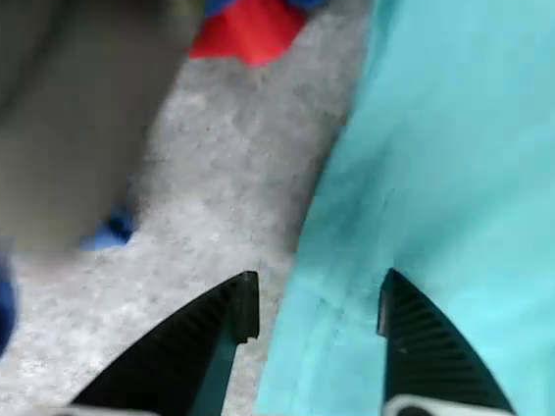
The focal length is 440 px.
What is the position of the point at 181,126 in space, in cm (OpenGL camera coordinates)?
(-2.3, 2.0, -10.8)

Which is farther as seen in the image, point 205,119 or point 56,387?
point 56,387

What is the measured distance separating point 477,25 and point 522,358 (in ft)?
0.360

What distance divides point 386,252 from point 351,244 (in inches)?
0.42

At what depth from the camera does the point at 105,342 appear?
0.521 feet

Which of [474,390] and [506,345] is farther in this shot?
[506,345]

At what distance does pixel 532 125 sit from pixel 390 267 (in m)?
0.053

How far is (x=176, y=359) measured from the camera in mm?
91

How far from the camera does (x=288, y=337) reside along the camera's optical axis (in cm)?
15.7

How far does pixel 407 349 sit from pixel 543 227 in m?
0.059

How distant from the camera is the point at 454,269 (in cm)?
13.3

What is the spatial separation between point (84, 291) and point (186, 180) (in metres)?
0.057

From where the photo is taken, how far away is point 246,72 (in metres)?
0.100

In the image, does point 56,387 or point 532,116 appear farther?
point 56,387

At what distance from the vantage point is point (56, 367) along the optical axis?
6.62 inches

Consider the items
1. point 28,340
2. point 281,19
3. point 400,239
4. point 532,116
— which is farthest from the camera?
point 28,340

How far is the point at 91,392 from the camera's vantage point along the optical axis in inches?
3.26

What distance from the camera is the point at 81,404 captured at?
0.261ft

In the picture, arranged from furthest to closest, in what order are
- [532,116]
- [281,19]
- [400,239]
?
[400,239], [532,116], [281,19]

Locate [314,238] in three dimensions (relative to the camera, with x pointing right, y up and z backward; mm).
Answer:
(11, -9, -129)

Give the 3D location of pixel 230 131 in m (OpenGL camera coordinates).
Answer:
(-0.011, 0.019, -0.109)

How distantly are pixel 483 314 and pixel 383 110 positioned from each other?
0.076m

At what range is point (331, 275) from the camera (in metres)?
0.136
